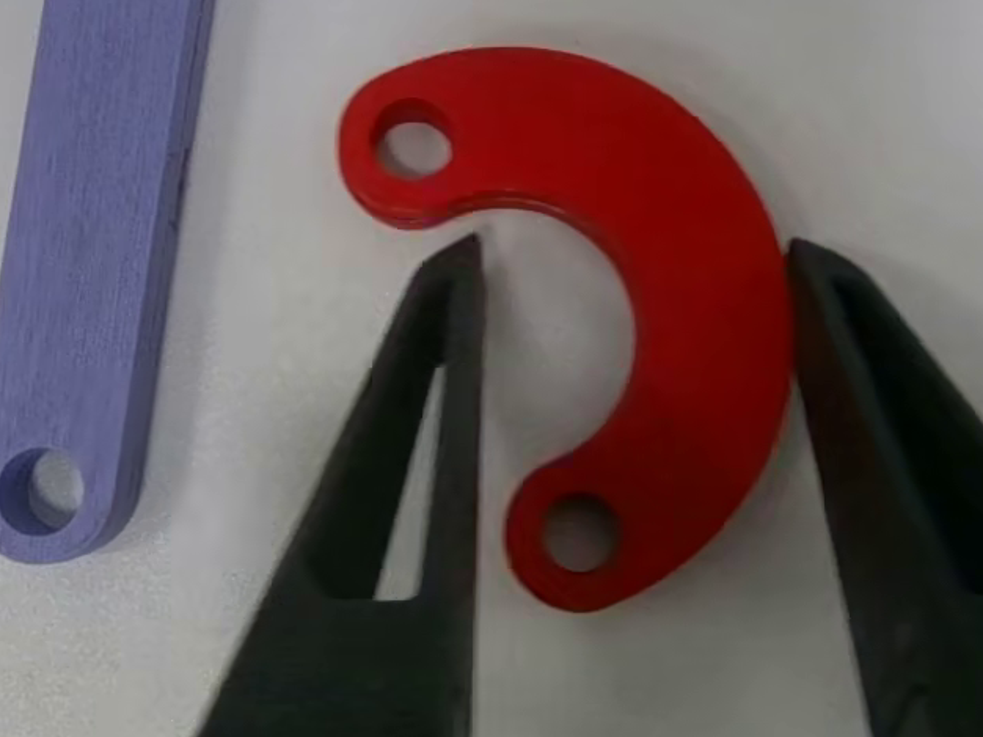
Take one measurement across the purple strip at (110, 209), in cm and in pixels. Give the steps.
Actual size ≈ 2.0 cm
Edge pixels: (13, 195), (181, 220)
Apparent size = √((181 − 13)² + (220 − 195)²) = 170 px
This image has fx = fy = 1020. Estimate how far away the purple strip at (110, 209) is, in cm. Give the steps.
Distance = focal length × actual size / apparent size = 1020 × 2.0 / 170 = 12.0 cm
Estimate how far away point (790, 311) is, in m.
0.118
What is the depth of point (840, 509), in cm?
10.1
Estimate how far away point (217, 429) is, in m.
0.126
